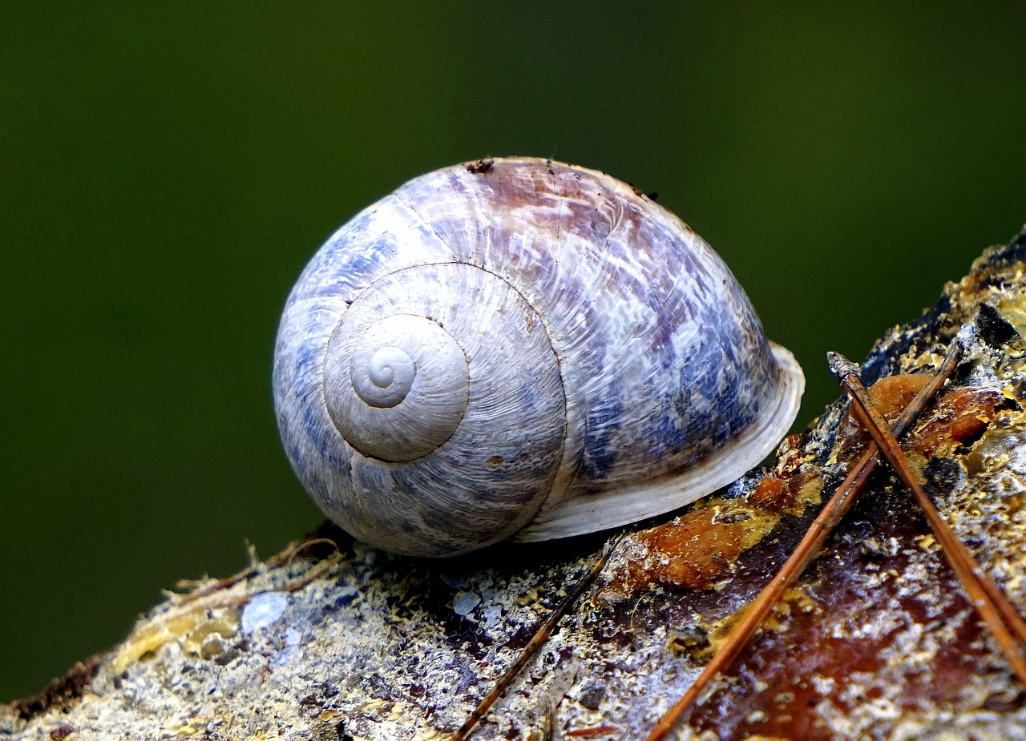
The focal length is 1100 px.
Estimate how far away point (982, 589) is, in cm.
5.2
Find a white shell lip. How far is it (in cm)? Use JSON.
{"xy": [685, 480], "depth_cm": 6.7}
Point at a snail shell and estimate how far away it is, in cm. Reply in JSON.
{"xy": [520, 363], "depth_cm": 6.4}
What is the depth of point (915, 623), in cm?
5.3
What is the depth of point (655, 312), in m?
0.066
